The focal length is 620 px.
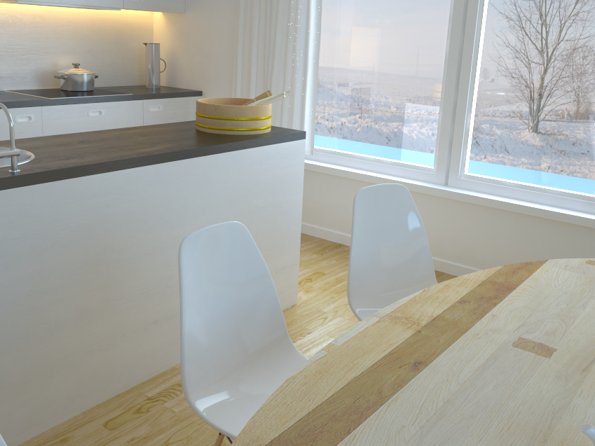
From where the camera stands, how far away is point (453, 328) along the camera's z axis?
5.15 ft

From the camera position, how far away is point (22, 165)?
2094mm

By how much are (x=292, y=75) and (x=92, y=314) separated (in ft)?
8.13

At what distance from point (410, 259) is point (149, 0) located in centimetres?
325

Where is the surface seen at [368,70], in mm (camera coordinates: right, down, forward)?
(474, -1023, 4110)

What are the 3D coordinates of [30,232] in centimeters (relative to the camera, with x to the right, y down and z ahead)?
(-88, 3, 204)

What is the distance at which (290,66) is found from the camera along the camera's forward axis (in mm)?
4259

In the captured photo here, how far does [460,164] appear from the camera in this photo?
383 cm

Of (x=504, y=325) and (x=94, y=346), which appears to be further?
(x=94, y=346)

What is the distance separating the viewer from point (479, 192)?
3.79 meters

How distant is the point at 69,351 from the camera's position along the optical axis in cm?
227

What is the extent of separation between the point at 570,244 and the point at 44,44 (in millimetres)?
3759

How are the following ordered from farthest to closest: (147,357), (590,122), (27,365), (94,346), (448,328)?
(590,122) > (147,357) > (94,346) > (27,365) > (448,328)

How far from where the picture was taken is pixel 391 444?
112cm

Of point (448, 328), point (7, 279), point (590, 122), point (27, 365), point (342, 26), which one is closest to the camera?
point (448, 328)

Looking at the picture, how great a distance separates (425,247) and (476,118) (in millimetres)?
1634

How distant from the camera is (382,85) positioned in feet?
13.4

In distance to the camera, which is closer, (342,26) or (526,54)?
(526,54)

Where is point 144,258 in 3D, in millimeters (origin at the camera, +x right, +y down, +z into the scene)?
(-605, 137, 2458)

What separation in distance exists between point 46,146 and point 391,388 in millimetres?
1758

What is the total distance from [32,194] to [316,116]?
2.71 meters

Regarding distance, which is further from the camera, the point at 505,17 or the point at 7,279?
the point at 505,17

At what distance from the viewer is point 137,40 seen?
5.05 meters
